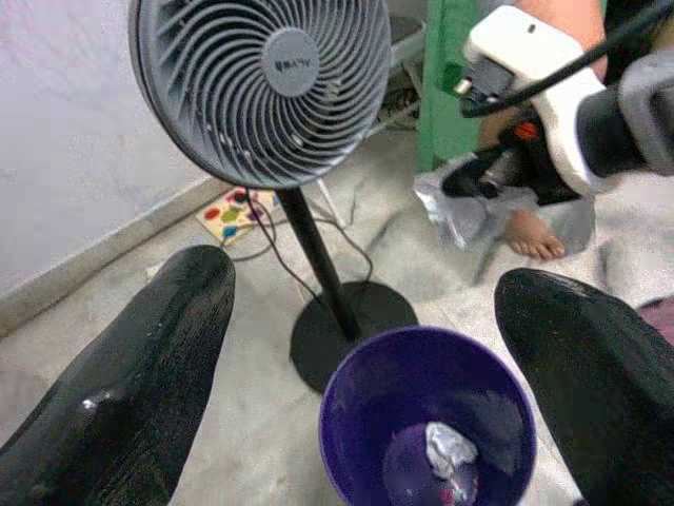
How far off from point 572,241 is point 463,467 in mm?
566

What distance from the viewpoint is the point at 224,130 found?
1.288 ft

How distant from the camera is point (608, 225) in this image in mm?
980

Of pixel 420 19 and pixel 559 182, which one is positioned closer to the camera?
pixel 559 182

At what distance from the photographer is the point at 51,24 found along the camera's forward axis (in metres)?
0.90

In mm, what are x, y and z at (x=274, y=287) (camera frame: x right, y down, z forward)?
(-162, 86, 1048)

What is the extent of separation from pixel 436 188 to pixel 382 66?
0.20m

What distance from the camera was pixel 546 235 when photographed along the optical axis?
934 millimetres

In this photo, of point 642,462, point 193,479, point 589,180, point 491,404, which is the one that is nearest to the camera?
point 642,462

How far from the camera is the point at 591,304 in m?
0.07

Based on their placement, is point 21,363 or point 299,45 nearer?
point 299,45

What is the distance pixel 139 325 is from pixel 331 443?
54.0 cm

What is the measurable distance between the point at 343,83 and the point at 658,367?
427 millimetres

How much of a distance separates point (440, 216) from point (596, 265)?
2.487ft

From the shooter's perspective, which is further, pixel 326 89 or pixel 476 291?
pixel 476 291

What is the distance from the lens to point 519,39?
216 mm

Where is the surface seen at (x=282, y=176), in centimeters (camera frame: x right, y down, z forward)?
(-6.1, -7.9, 45.0)

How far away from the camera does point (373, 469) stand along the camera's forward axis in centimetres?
68.8

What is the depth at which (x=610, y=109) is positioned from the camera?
205mm

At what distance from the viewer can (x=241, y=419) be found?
34.36 inches

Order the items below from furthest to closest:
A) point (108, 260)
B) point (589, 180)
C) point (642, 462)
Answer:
point (108, 260)
point (589, 180)
point (642, 462)

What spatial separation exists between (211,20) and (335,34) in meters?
0.12

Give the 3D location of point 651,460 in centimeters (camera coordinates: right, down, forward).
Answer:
(4.2, 2.8, 5.8)
